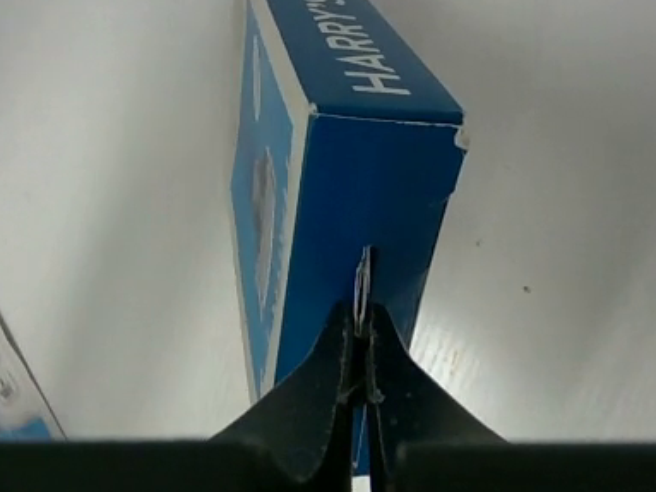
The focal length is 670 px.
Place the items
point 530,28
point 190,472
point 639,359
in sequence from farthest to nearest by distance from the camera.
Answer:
point 530,28
point 639,359
point 190,472

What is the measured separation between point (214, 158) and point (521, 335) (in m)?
0.187

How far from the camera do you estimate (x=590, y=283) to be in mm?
274

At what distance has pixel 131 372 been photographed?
38.6cm

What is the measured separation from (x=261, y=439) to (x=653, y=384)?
0.230 meters

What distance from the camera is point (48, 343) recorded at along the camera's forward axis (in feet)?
1.371

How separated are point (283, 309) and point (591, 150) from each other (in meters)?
0.182

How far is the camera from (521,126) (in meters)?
0.290

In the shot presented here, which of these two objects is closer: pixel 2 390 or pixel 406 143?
pixel 406 143

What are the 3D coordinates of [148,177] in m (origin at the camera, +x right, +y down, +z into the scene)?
(-0.102, -0.039, 0.388)

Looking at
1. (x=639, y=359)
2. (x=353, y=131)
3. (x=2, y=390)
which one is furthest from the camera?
(x=2, y=390)

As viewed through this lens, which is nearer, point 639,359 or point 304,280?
point 304,280

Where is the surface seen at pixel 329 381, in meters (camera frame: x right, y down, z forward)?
(0.000, 0.020, 0.101)

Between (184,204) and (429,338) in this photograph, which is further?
(184,204)

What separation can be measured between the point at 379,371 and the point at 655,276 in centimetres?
20.0

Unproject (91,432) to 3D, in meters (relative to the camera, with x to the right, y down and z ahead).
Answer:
(-0.136, 0.108, 0.398)

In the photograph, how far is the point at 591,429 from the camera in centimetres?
27.1

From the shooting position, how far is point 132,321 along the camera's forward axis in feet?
1.272

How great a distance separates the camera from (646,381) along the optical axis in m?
0.262

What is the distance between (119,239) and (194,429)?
0.387 feet

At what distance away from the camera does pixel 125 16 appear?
0.403 m

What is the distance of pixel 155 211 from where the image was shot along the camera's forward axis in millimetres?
384

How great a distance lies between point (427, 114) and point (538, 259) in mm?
173
